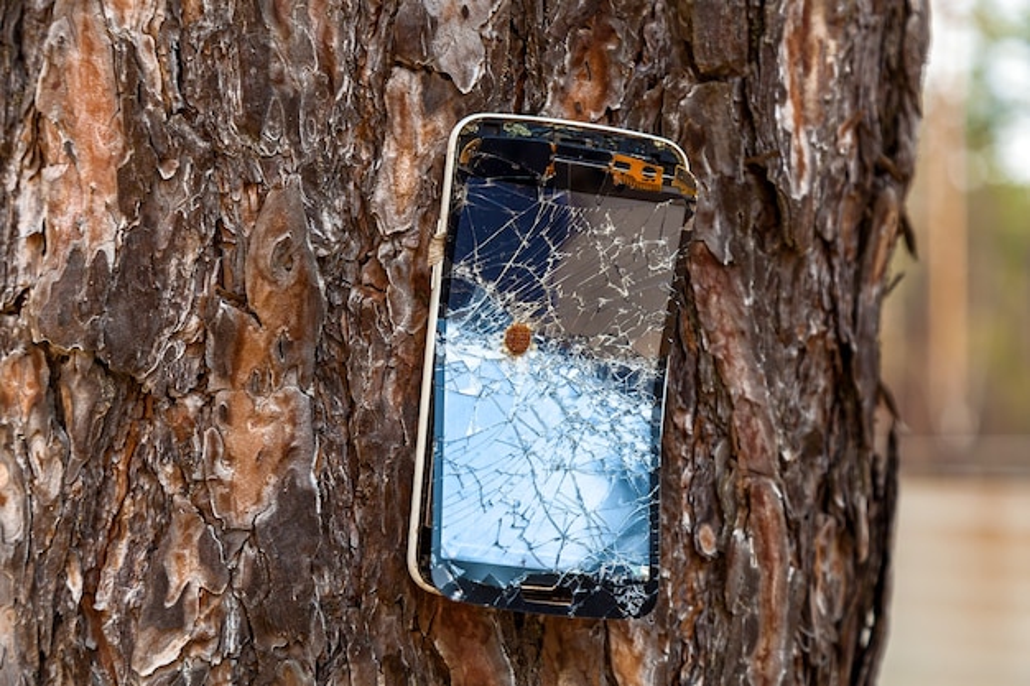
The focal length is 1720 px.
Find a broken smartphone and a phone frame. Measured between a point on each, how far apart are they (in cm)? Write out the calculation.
Broken smartphone: pixel (547, 366), depth ≈ 50.4 cm
Phone frame: pixel (422, 477), depth ≈ 48.9 cm
Difference across the image ≈ 4.8 cm
Depth difference = 50.4 - 48.9 = 1.5 cm
Distance = √(difference across the image² + depth difference²) = √(4.8² + 1.5²) = 5.0 cm
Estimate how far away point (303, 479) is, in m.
0.49
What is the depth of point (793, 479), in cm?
55.8
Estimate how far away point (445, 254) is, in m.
0.49
